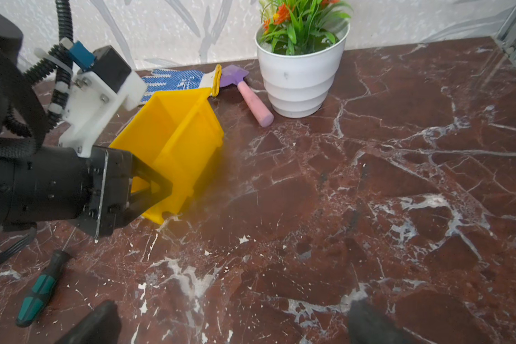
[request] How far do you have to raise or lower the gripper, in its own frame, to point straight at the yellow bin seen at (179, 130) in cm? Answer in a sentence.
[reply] Nudge it 0.4cm up.
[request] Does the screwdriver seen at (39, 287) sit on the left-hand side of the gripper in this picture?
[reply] Yes
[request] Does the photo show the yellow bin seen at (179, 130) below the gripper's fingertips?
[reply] No.
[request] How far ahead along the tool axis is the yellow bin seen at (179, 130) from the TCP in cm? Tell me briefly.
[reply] 23.3cm from the fingertips.
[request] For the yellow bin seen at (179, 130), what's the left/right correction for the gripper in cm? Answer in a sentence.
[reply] I'd say 7.1cm left.
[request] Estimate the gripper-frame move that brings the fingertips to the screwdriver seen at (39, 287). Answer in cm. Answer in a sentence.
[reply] The gripper should go 24.5cm left, 15.9cm down and 14.0cm forward.
